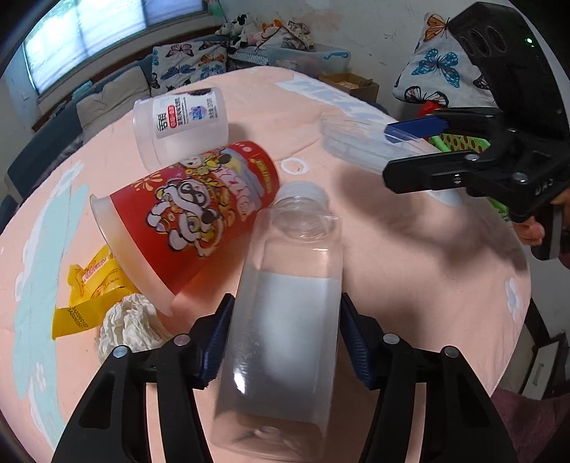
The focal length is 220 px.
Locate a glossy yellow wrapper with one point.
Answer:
(91,285)

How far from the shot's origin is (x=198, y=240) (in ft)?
0.342

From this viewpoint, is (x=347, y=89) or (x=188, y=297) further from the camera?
(x=347, y=89)

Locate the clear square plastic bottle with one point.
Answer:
(285, 320)

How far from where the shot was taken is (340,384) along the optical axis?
11.2 cm

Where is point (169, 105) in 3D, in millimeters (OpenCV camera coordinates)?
(-108, -129, 155)

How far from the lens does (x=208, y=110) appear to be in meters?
0.170

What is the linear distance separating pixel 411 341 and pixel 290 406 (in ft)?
0.323

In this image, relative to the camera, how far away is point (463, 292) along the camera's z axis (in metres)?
0.137

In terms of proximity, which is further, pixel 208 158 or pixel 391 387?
pixel 208 158

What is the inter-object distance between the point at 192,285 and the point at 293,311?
0.277ft

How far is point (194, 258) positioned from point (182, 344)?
0.147 feet

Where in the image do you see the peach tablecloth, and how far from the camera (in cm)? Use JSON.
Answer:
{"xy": [409, 249], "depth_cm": 15.9}

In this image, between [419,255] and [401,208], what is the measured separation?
49mm

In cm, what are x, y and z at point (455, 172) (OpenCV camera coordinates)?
(7.6, -3.1, 7.2)

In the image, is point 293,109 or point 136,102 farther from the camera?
point 293,109

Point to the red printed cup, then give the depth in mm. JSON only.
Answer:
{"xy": [192, 217], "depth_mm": 102}

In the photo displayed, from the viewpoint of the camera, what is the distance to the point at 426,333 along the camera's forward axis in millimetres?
124

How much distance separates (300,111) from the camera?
0.893 ft

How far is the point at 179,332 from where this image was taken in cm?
13.0

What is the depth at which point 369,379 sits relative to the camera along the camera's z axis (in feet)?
0.207
